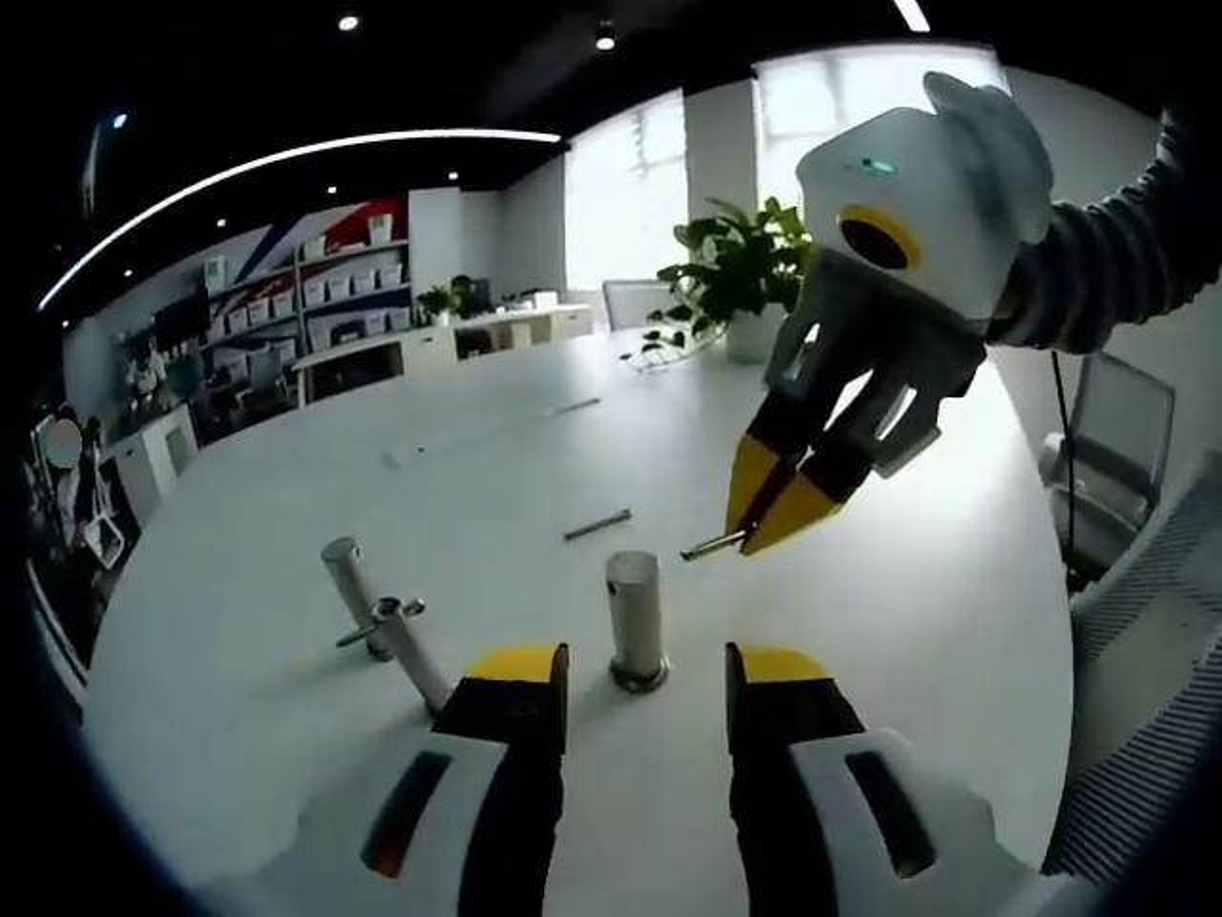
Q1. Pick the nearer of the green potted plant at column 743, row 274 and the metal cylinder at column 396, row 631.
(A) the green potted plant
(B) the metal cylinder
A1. B

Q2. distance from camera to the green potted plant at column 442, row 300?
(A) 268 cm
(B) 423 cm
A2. A

